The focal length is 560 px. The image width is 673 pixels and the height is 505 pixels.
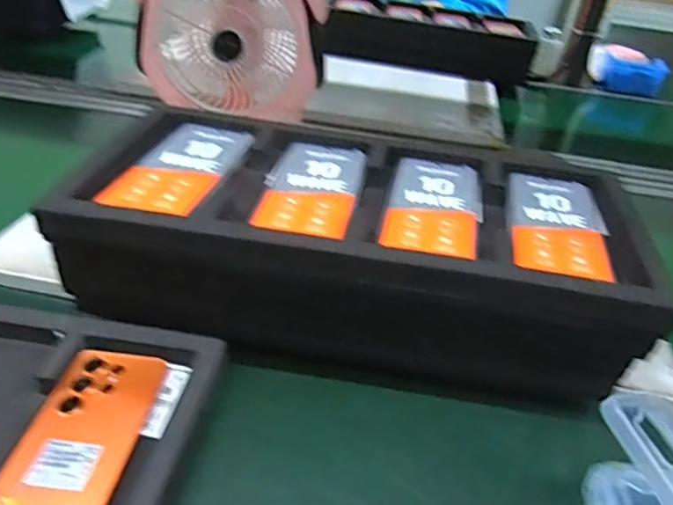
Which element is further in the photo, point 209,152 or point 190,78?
point 190,78

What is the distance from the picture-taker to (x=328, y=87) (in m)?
1.036

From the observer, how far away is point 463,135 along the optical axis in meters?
0.945

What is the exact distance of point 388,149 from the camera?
55.4cm

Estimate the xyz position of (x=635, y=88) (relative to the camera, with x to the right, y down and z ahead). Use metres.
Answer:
(0.684, -0.375, 1.243)

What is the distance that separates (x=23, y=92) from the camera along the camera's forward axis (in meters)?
1.023

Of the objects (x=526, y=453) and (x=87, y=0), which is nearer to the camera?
(x=526, y=453)

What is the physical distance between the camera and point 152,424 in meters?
0.447

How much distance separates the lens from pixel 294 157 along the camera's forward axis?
55.1 centimetres

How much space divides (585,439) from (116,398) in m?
0.388

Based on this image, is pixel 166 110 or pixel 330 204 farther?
pixel 166 110

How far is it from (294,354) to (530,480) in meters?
0.223

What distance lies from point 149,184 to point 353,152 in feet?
0.647

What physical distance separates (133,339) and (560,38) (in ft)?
3.845

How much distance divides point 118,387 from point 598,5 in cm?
121.8

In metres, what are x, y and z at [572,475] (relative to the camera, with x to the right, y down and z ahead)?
(0.186, 0.176, 0.432)

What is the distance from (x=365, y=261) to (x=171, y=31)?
0.540m

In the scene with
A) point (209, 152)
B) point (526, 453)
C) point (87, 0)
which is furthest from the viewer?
point (87, 0)

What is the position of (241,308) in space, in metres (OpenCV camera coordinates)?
(-0.082, 0.048, 0.488)

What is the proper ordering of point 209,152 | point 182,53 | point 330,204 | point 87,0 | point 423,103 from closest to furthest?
point 330,204 < point 209,152 < point 182,53 < point 423,103 < point 87,0

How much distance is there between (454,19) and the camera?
1.272m

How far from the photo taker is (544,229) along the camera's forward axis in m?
0.473

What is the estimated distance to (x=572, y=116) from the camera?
4.334 ft
